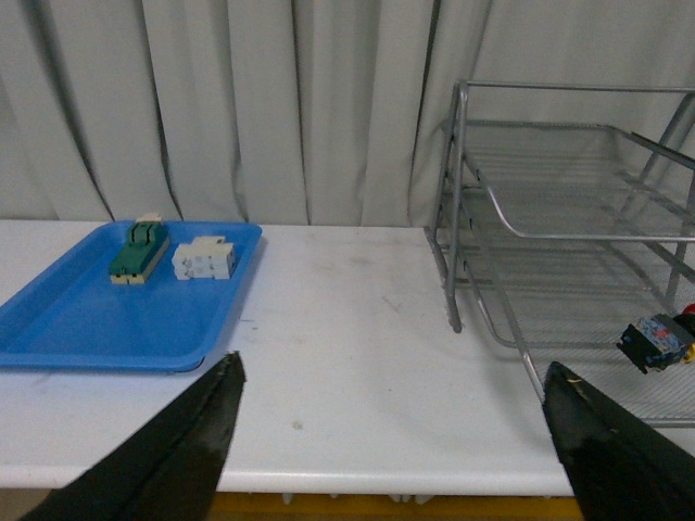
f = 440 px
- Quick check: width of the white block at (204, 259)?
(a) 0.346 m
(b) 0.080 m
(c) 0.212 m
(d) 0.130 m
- b
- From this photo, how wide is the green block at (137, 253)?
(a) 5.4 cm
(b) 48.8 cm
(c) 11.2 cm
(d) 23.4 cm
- a
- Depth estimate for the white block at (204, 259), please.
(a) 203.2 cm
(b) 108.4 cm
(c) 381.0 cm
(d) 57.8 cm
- d
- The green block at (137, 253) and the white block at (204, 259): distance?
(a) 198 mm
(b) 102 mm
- b
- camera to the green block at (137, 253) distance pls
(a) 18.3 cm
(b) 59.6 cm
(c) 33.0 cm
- b
